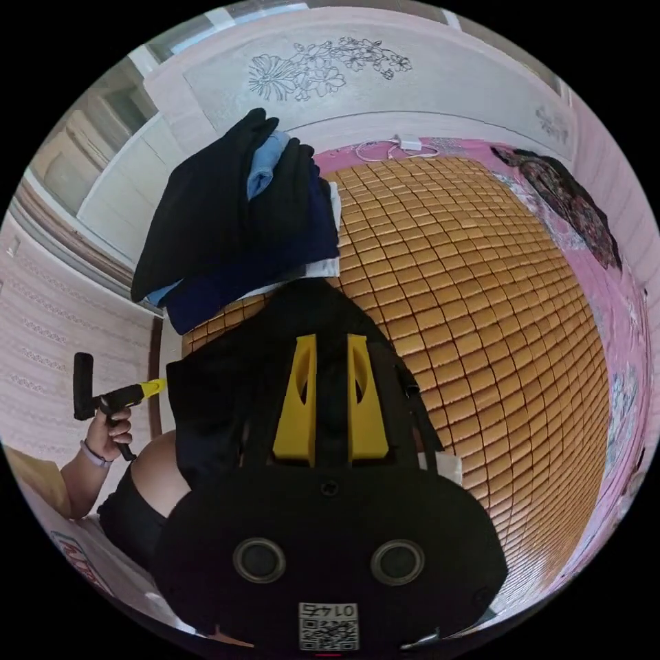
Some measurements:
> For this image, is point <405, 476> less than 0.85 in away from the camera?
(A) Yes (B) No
B
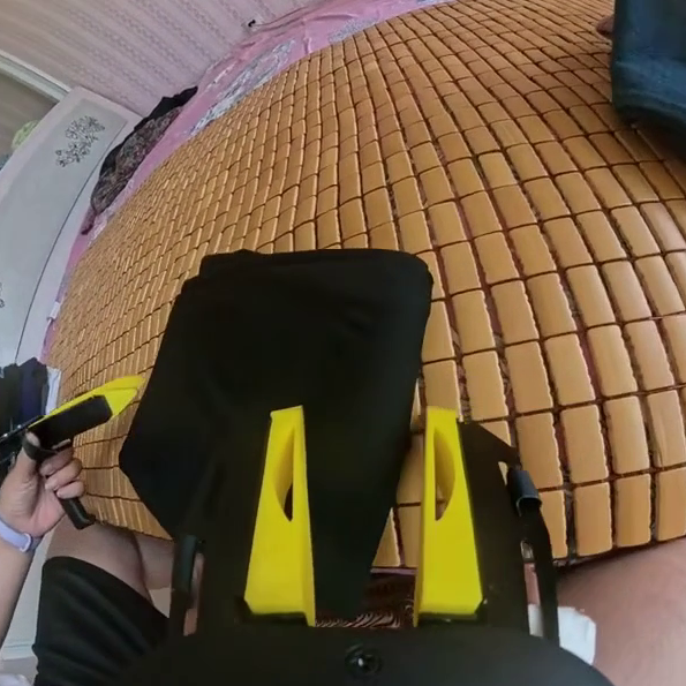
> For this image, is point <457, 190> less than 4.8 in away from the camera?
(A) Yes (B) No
B
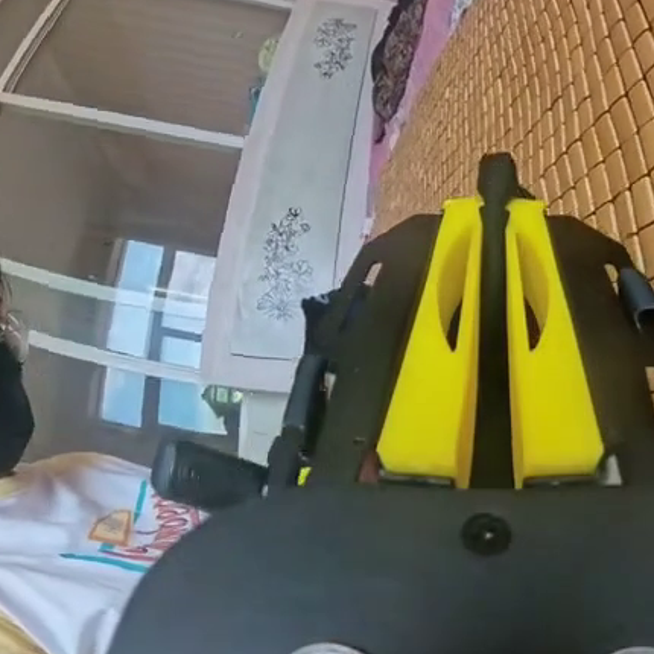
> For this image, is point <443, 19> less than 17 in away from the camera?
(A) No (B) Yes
A
